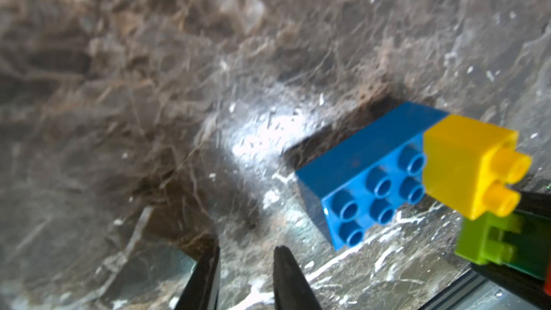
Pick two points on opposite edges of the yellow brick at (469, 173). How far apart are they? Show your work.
True size ~ 3.3 cm
Edges: (459, 212), (484, 123)
Apparent size = sqrt((484 - 459)**2 + (212 - 123)**2) = 92 px
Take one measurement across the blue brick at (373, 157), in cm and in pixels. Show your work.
True size ~ 3.5 cm
Edges: (358, 132), (403, 203)
Apparent size = sqrt((403 - 358)**2 + (203 - 132)**2) = 84 px
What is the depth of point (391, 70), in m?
0.09
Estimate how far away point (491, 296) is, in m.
0.27
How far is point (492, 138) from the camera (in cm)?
7.1
